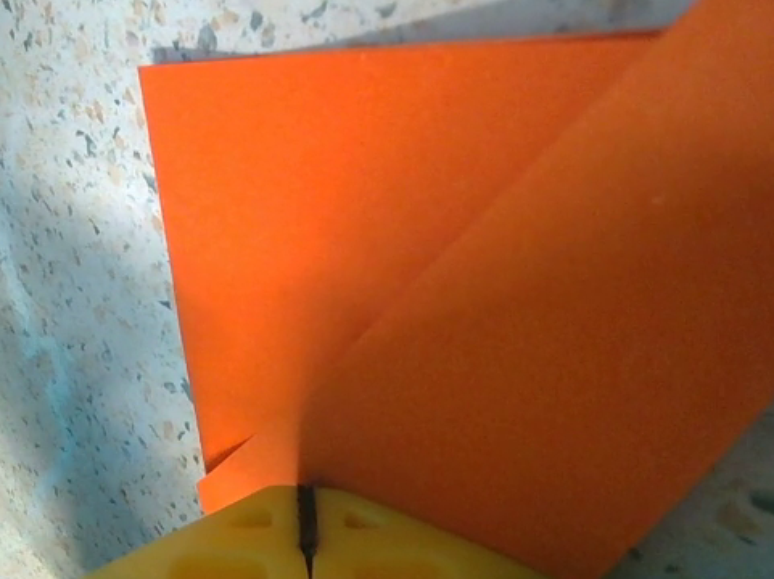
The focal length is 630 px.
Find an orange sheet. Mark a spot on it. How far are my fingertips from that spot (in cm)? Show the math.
Where the fingertips would meet: at (314, 520), depth ≈ 9.3 cm
Orange sheet: at (576, 361), depth ≈ 5.5 cm
Forward = object depth - fingertip depth = 5.5 - 9.3 = -3.8 cm
Right of the fingertips ≈ 2.3 cm
Down from the fingertips ≈ -2.8 cm
Straight-line distance = √(forward² + right² + down²) = √((-3.8)² + 2.3² + (-2.8)²) = 5.3 cm
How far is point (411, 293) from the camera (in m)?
0.065
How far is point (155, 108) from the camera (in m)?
0.087
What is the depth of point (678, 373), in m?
0.050
